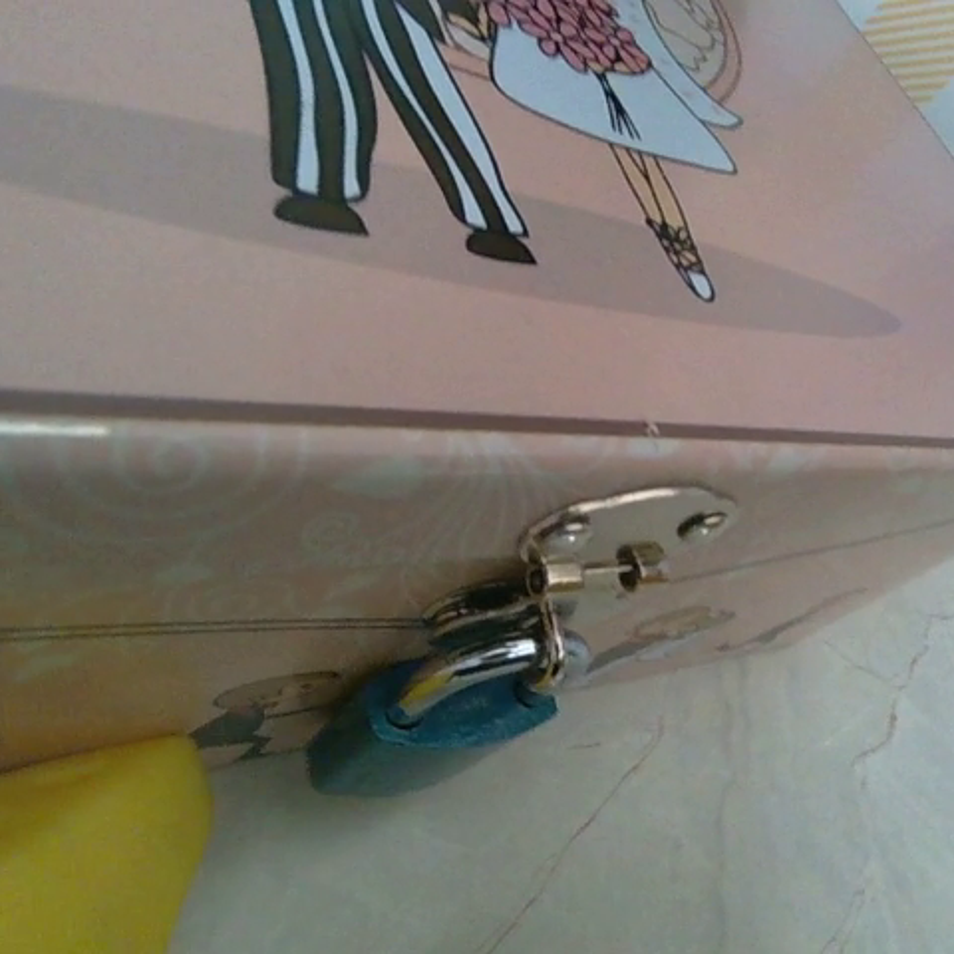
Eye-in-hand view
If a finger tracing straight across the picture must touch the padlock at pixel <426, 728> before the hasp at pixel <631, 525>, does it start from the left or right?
Left
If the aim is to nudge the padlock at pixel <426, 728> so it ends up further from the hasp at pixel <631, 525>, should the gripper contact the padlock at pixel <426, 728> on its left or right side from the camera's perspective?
Right
